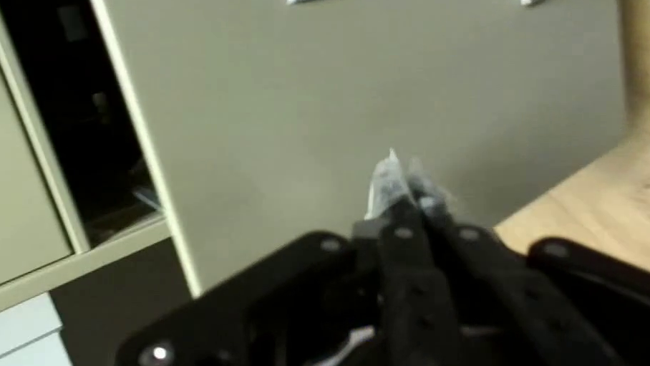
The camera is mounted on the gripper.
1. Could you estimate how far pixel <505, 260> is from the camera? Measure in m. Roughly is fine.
roughly 0.12 meters
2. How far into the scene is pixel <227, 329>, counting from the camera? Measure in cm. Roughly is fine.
roughly 9 centimeters
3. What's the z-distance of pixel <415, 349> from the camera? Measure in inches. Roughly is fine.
roughly 3 inches
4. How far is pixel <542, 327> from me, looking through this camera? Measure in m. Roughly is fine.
roughly 0.09 meters
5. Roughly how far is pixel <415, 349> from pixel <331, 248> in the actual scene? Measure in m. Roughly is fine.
roughly 0.04 meters
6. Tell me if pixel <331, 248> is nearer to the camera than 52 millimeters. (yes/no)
no
